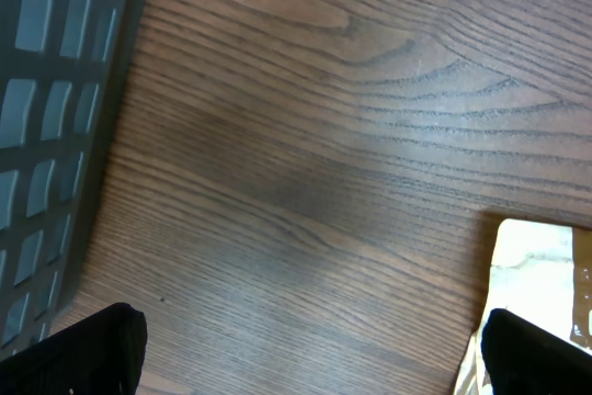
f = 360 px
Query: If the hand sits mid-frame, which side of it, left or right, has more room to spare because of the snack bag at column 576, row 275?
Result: Left
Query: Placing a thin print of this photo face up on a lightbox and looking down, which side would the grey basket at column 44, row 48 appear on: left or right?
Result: Left
